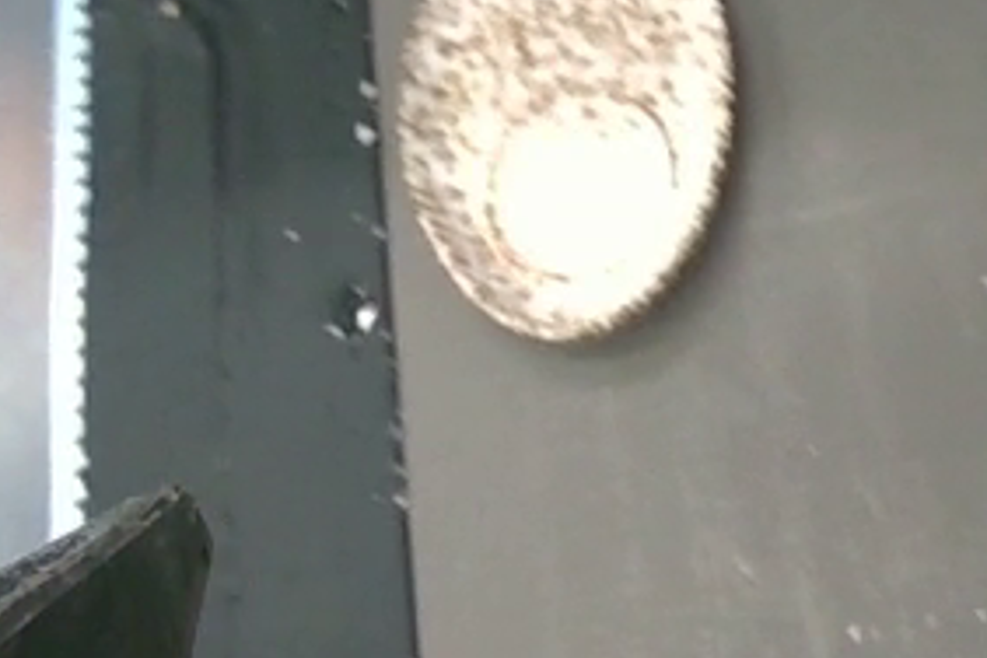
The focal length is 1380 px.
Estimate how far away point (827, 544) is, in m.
0.41
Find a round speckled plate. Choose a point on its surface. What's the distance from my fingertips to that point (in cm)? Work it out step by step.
Where the fingertips would meet: pixel (605, 527), depth ≈ 14.9 cm
Round speckled plate: pixel (565, 75), depth ≈ 46.5 cm
Ahead = object depth - fingertip depth = 46.5 - 14.9 = 31.6 cm
Right of the fingertips ≈ -2.2 cm
Down from the fingertips ≈ -11.0 cm
Straight-line distance = sqrt(ahead^2 + right^2 + down^2) = sqrt(31.6^2 + (-2.2)^2 + (-11.0)^2) = 33.5 cm
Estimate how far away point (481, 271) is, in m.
0.45
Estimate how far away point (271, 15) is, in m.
0.51
